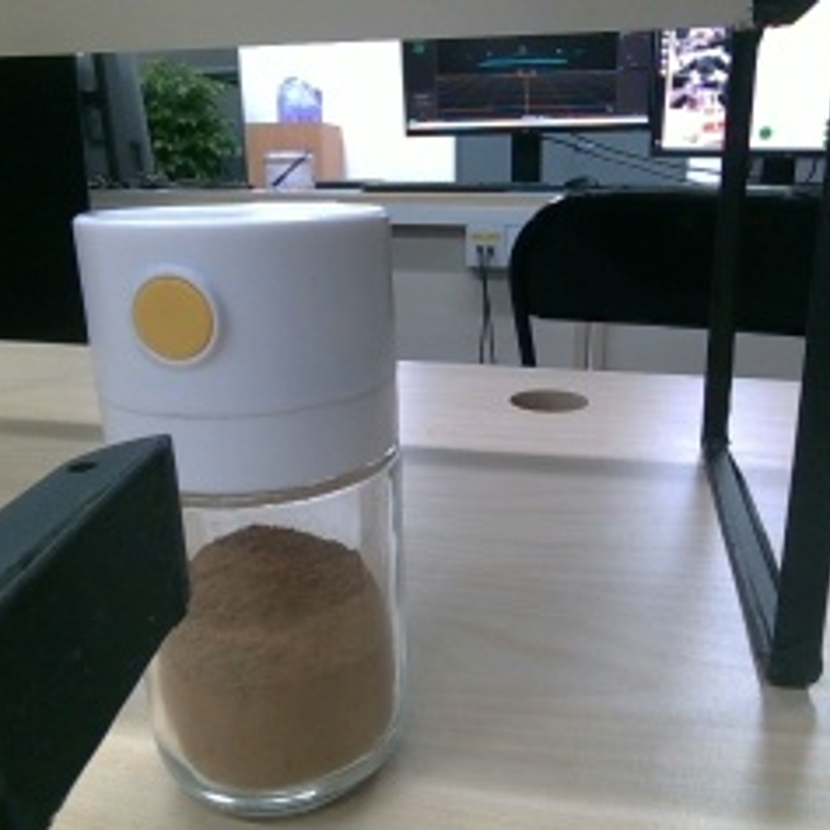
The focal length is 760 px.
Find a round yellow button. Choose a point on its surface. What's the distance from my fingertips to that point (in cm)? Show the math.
Where the fingertips would meet: pixel (527, 461), depth ≈ 11.2 cm
Round yellow button: pixel (173, 306), depth ≈ 12.6 cm
Forward = object depth − fingertip depth = 12.6 − 11.2 = 1.4 cm
Right of the fingertips ≈ -5.8 cm
Down from the fingertips ≈ -2.5 cm
Total distance = √(forward² + right² + down²) = √(1.4² + (-5.8)² + (-2.5)²) = 6.5 cm
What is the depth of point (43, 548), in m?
0.06
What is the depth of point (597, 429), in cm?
43.0
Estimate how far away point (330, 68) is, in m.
4.51
